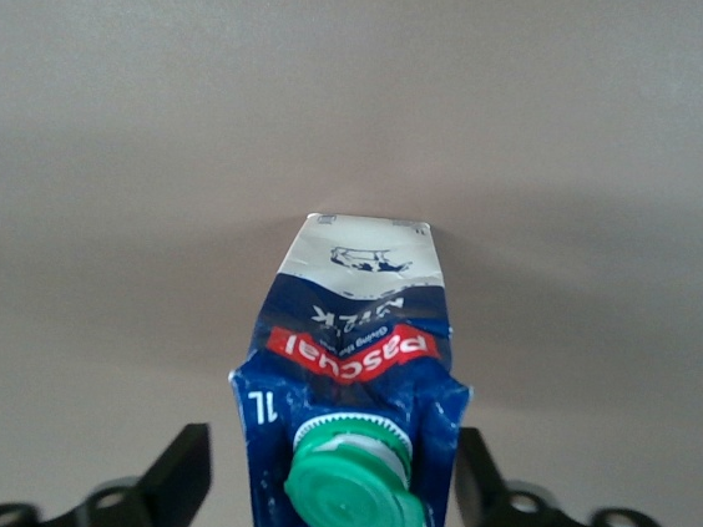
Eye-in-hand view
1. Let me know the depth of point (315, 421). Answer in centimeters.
12.1 cm
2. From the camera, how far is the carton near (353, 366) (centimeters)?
14.1 cm
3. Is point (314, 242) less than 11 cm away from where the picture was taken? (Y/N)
N
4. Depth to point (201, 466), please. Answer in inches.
5.8 in
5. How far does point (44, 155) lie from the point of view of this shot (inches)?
11.8 in
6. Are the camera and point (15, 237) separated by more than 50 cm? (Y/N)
N
